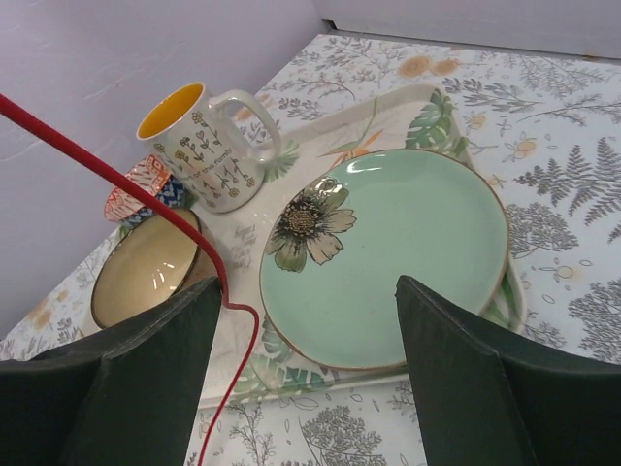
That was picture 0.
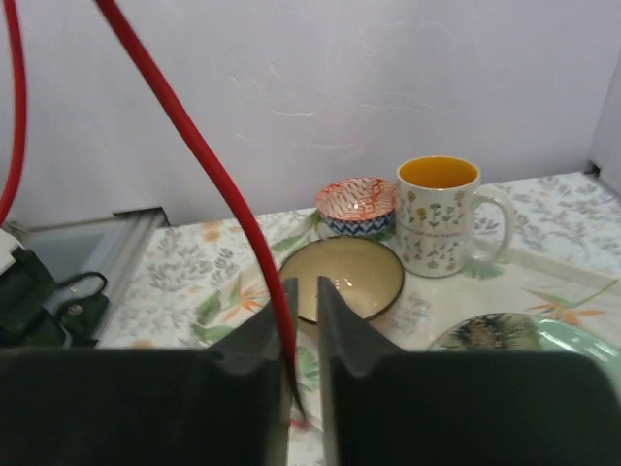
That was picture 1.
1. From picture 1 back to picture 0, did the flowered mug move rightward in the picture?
no
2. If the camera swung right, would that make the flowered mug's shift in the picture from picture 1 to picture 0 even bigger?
yes
